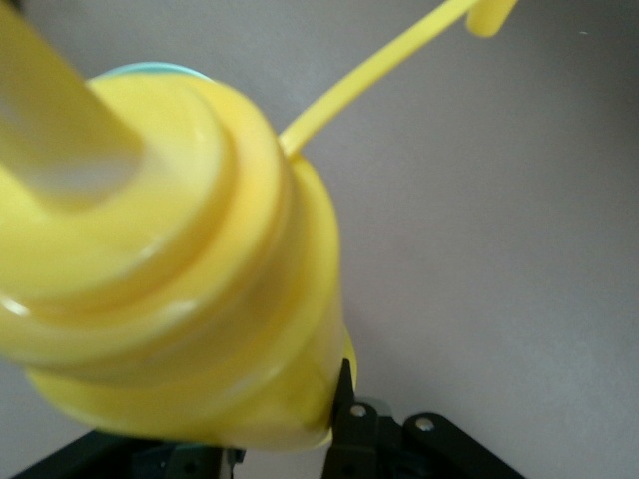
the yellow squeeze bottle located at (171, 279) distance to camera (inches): 2.1
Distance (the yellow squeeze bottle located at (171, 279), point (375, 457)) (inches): 2.7
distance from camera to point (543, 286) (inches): 11.9
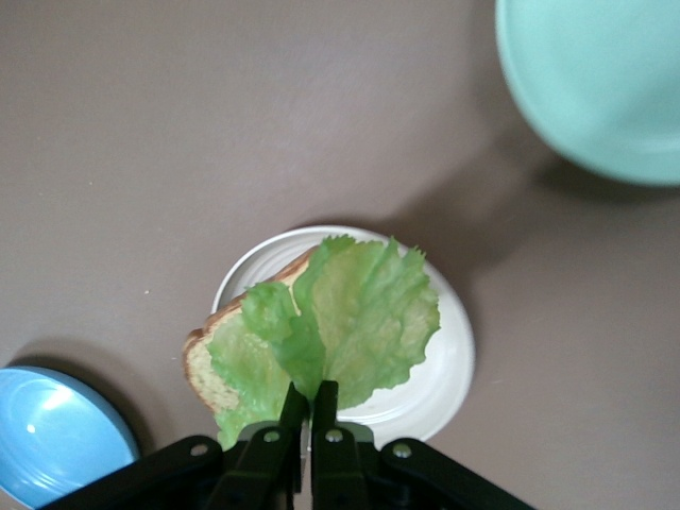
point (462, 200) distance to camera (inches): 10.9
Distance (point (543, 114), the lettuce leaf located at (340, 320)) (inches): 6.6
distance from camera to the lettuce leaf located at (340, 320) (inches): 6.4
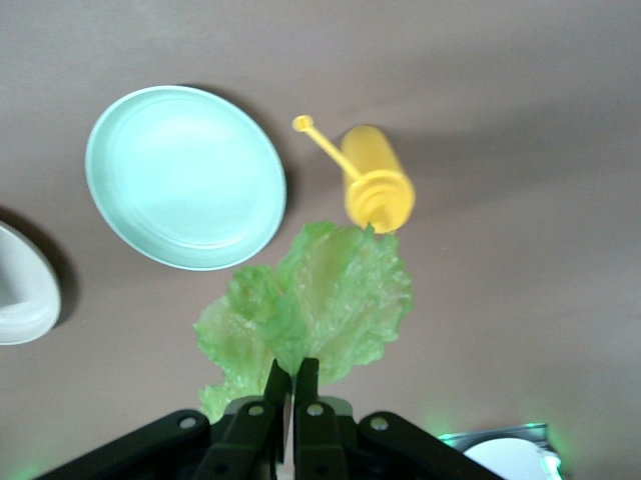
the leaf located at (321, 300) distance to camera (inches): 6.2
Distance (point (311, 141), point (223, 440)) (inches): 13.0
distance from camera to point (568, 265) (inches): 18.3
